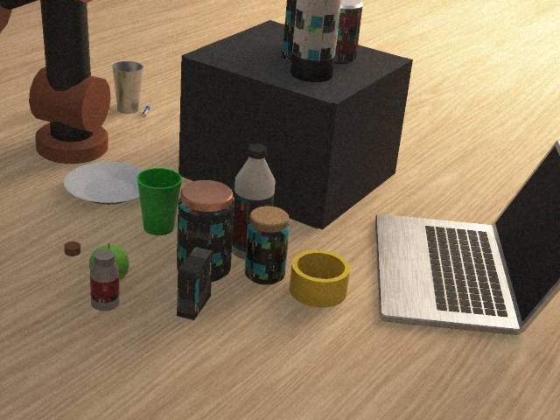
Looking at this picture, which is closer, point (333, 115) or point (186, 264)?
point (186, 264)

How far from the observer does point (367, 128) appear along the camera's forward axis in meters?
1.667

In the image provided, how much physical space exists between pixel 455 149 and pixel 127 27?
1.033 metres

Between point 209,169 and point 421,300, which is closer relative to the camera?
point 421,300

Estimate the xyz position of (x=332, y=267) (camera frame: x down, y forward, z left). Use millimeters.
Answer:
(93, 1488, -85)

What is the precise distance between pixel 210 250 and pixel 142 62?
1033 mm

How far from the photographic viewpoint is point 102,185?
1.717 metres

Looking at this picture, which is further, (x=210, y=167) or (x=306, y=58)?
(x=210, y=167)

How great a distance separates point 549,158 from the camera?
5.193 ft

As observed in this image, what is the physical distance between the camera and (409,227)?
1.651 meters

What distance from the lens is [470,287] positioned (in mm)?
1491

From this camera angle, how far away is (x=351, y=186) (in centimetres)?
169.1

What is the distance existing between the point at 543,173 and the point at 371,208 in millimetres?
324

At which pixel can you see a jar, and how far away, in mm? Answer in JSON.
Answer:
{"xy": [206, 223], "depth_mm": 1406}

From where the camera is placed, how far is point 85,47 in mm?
1722

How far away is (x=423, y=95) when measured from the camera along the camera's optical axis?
224.9 cm

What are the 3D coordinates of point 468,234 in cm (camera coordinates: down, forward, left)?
(4.3, 164.3, -33.9)

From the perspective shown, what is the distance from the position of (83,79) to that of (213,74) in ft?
0.906
